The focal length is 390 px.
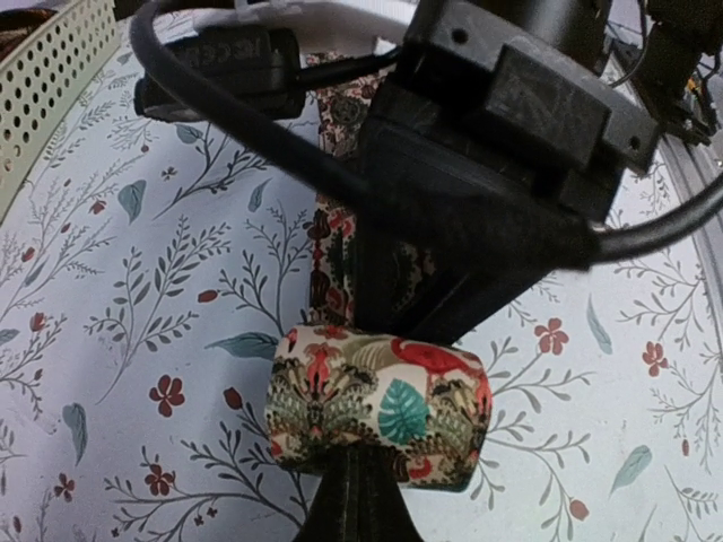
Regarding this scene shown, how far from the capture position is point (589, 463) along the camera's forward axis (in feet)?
0.41

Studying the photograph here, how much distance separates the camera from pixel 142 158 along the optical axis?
216mm

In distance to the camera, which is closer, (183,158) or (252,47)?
(252,47)

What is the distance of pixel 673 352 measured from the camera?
0.15 m

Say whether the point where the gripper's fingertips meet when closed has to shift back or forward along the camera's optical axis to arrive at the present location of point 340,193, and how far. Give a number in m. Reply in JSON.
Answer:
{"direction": "back", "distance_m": 0.041}

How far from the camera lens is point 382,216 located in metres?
0.05

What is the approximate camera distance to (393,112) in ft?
0.29

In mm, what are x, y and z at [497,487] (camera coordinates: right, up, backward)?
(53, -84, -123)

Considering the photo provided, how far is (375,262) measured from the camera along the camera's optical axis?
10.5 cm

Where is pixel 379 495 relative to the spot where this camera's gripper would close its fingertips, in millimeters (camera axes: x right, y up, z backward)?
(4, 5, 25)

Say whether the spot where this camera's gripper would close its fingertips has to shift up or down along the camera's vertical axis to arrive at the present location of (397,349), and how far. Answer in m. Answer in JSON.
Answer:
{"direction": "up", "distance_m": 0.032}

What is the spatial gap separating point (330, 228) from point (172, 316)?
0.08 metres

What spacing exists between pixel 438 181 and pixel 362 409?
0.06 meters

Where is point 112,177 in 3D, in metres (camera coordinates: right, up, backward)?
(-0.156, 0.056, -0.207)

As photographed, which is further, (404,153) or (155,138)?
(155,138)

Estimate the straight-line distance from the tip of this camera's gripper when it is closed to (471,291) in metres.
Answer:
0.06

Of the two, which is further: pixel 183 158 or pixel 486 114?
pixel 183 158

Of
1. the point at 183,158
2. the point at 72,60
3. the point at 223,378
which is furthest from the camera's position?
the point at 72,60

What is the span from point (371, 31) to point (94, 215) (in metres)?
0.19

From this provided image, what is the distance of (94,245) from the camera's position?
17.9 centimetres

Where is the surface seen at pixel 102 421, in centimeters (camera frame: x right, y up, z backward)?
(-10.9, -6.7, -13.1)

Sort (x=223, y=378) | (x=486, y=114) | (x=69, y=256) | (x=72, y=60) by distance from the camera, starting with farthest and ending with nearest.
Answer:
(x=72, y=60)
(x=69, y=256)
(x=223, y=378)
(x=486, y=114)

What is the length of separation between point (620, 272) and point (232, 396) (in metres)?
0.20

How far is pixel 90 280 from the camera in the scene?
0.17 meters

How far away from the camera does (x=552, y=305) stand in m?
0.17

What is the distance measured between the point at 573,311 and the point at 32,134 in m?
0.37

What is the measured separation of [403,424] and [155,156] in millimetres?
221
